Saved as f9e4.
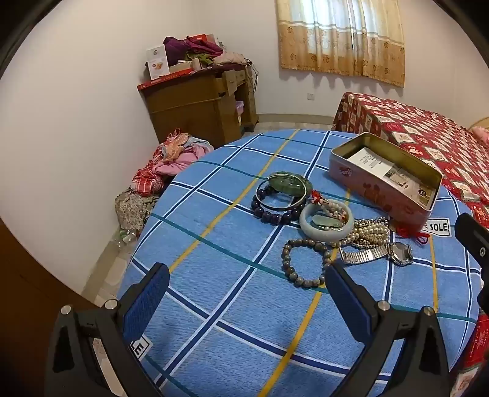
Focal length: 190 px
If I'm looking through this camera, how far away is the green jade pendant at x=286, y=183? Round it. Maybe 11 inches.
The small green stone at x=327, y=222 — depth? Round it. Roughly 9 inches from the viewpoint.
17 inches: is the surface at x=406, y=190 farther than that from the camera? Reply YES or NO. NO
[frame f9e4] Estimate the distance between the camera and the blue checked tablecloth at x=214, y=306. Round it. Somewhere near 7 inches.
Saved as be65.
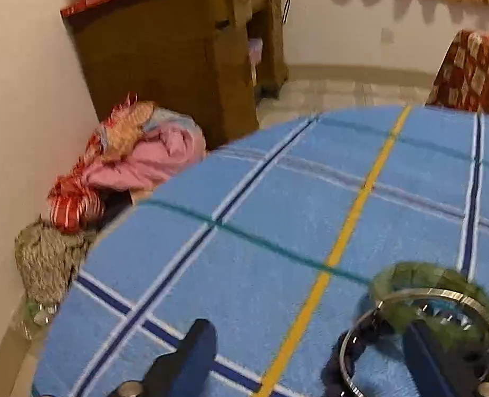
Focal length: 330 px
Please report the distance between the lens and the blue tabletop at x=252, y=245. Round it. Roughly 8 inches.
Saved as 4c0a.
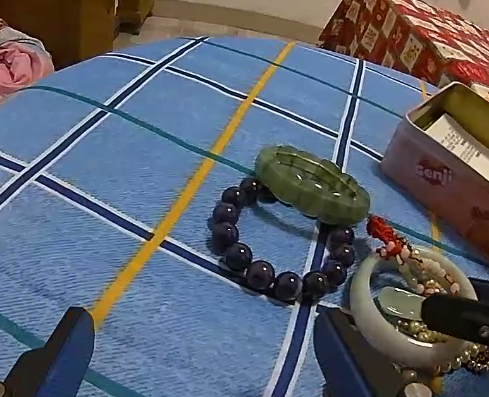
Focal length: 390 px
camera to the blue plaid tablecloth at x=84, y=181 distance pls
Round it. It's 8 inches away.
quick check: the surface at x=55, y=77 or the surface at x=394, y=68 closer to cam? I'd say the surface at x=55, y=77.
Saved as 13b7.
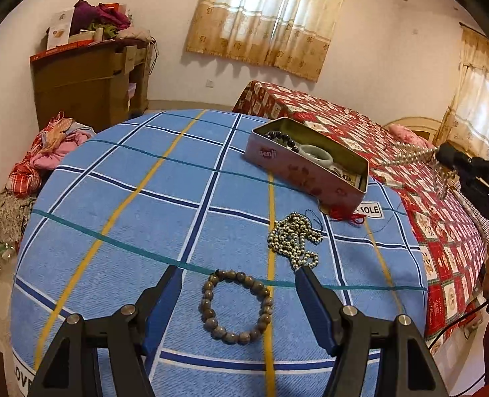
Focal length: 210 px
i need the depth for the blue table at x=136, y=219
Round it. Estimated at 7 inches.
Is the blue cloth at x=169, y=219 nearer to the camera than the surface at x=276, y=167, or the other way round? The blue cloth at x=169, y=219, it seems.
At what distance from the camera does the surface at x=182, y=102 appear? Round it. Roughly 79 inches.
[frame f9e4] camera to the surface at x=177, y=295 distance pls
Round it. Roughly 7 inches from the viewpoint.
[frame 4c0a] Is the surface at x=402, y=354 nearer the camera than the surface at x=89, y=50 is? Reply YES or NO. YES
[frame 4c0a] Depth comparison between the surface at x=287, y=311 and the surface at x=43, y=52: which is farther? The surface at x=43, y=52 is further.
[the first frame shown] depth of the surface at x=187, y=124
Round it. Around 46 inches.
